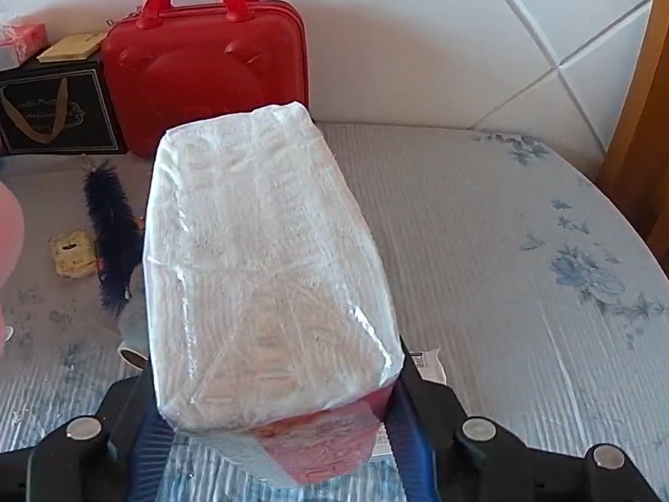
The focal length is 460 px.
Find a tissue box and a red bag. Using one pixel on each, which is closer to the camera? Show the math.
Tissue box: pixel (276, 350), depth ≈ 8.6 cm
Red bag: pixel (176, 66), depth ≈ 60.3 cm
Depths: 8.6 < 60.3
Closer to the camera: tissue box
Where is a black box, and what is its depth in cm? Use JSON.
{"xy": [55, 107], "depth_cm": 71.7}
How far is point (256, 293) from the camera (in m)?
0.094
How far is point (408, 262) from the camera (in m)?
0.563
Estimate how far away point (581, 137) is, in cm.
76.1
